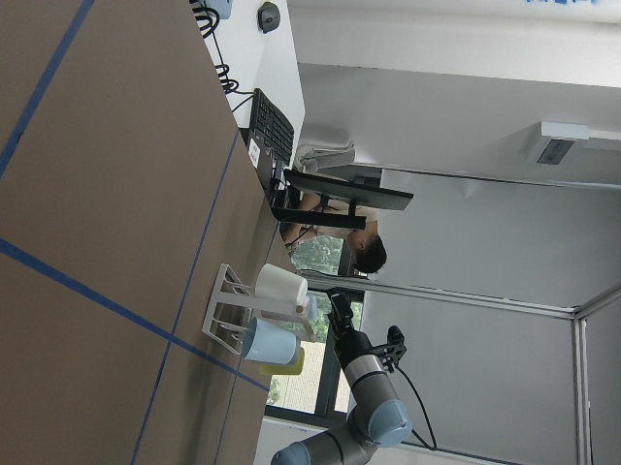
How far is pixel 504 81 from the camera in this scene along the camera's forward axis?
2249 millimetres

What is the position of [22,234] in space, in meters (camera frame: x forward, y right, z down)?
(0.382, -0.245, 0.000)

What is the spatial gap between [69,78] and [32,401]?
11.84 inches

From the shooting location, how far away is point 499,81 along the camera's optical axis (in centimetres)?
225.4

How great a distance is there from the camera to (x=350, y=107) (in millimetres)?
2631

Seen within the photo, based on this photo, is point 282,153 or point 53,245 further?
point 282,153

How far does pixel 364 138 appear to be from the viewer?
113.61 inches

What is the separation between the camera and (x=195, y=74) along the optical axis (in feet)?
2.13

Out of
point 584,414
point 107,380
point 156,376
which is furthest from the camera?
point 584,414

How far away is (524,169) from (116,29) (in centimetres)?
288.4

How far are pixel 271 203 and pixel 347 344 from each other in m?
0.64

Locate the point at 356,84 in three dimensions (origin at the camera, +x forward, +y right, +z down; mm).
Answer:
(2453, 248, -819)

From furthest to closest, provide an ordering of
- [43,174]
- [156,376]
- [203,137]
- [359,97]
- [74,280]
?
[359,97], [203,137], [156,376], [74,280], [43,174]

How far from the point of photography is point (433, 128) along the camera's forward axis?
267.3 cm

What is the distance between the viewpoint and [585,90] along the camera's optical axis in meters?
2.21

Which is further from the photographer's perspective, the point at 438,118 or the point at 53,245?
the point at 438,118

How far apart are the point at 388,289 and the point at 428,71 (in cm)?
133.1

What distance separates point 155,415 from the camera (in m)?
0.67

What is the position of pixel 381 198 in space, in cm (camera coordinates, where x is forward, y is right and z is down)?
(113.8, 17.9, -9.4)

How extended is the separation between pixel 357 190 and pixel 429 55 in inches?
60.67

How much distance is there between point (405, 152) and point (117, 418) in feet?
8.69

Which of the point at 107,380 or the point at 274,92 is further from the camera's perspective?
the point at 274,92

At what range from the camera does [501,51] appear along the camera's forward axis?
2273 mm
